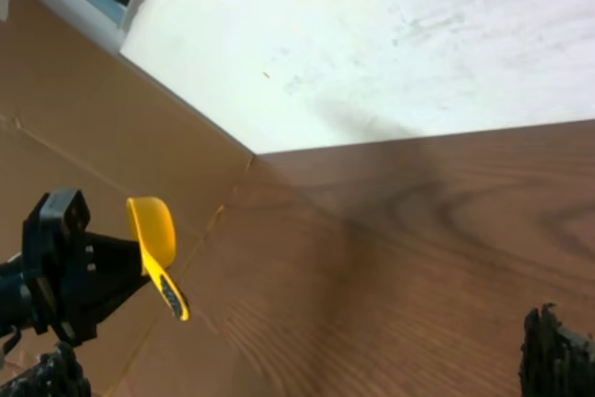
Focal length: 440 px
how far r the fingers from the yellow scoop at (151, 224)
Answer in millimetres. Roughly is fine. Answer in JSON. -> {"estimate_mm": 267}
